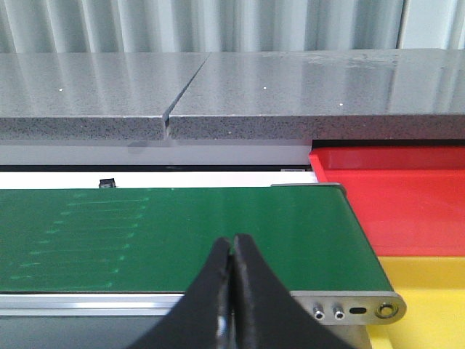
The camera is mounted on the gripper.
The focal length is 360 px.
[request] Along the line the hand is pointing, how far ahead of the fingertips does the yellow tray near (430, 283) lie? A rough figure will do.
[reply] 18 cm.
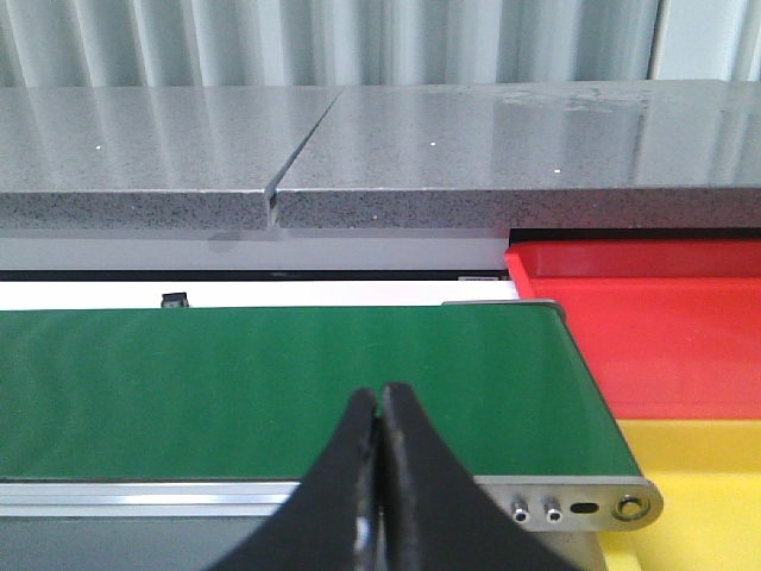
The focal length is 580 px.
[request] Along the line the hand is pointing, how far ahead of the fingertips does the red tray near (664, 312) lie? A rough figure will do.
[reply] 36 cm.
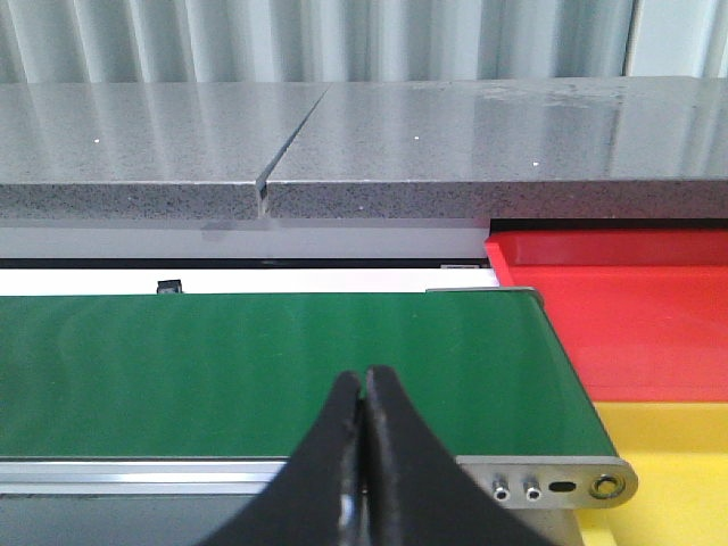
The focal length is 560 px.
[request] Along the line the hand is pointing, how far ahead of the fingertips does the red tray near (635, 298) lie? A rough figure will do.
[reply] 36 cm.
